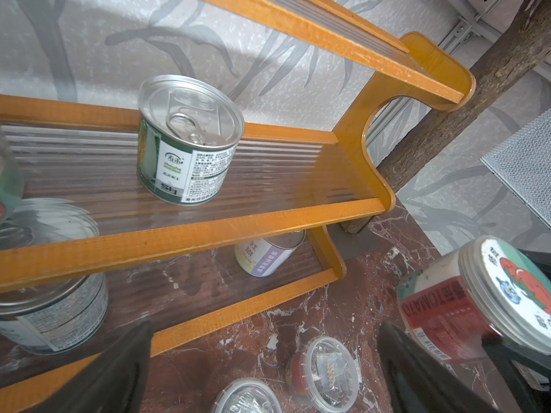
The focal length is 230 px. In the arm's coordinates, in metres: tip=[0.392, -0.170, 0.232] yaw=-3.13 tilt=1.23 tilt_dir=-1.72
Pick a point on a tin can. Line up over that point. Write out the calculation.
Tin can: at (187, 140)
Where the gripper would land: (179, 390)
Offset right in the image ~ -0.052 m, after correcting for the viewing angle (in raw pixels, the point is right of the landing spot)
Offset up in the image ~ 0.105 m
Image right, in the arm's axes = (cos(yaw), sin(yaw)) = (cos(-3.13), sin(-3.13)) = (-1.000, -0.012)
Image up, in the arm's axes = (-sin(yaw), cos(yaw)) = (0.012, -1.000)
Move = offset right * image right + offset up * image up = -0.052 * (-1.000, -0.012) + 0.105 * (0.012, -1.000) = (0.053, -0.104) m
New position = tip + move = (0.392, -0.170) + (0.053, -0.104) = (0.445, -0.274) m
Length of the move = sqrt(0.053**2 + (-0.104)**2) = 0.117 m
Already lined up (within 0.02 m)? 0.117 >= 0.02, so no
